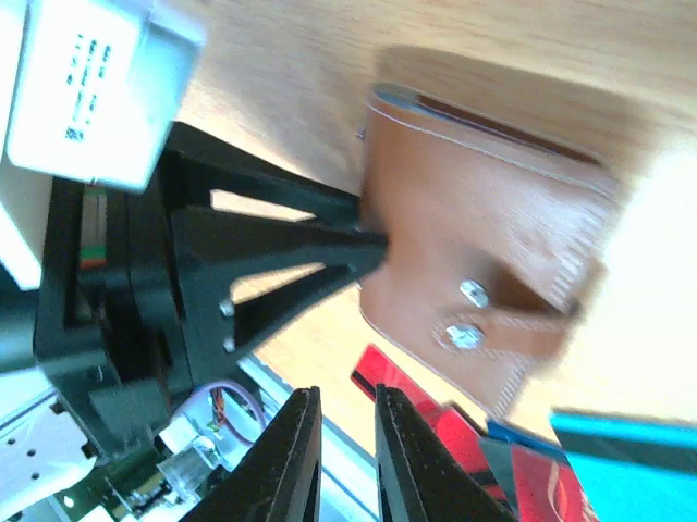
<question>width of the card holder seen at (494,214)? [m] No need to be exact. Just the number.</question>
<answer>0.08</answer>
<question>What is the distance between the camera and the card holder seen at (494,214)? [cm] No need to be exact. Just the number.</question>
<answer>12</answer>
